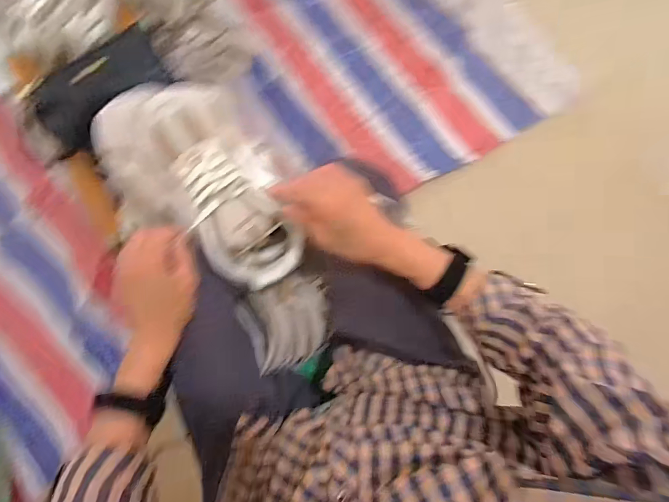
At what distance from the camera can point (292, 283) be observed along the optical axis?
19.11 inches

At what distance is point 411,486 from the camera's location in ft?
0.906

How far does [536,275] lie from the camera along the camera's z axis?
105.0 centimetres

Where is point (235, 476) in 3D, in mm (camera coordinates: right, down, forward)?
(-104, 235, 394)

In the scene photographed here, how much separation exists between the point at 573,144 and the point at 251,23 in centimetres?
85.9

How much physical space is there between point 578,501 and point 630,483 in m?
0.052

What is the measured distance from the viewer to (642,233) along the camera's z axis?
0.877m

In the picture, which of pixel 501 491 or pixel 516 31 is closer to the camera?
pixel 501 491

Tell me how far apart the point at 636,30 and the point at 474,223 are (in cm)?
53.8

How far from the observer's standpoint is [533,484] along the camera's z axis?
22.3 centimetres

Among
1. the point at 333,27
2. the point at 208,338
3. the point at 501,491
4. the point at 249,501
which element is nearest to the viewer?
the point at 501,491

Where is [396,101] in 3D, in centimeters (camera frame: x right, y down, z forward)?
(15.5, -37.7, 94.6)

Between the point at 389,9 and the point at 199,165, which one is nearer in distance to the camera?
the point at 199,165

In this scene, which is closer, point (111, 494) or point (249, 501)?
point (111, 494)

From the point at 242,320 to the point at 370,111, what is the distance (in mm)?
668

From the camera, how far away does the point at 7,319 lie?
866 mm

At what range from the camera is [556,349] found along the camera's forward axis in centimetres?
33.0

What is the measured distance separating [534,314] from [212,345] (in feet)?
1.153

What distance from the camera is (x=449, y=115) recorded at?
933mm

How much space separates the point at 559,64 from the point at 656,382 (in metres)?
0.763

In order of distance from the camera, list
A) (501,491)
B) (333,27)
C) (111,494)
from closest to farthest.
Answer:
(501,491) < (111,494) < (333,27)

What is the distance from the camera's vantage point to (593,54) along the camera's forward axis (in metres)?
0.845

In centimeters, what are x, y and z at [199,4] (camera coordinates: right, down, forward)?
(-26.9, -48.8, 73.7)
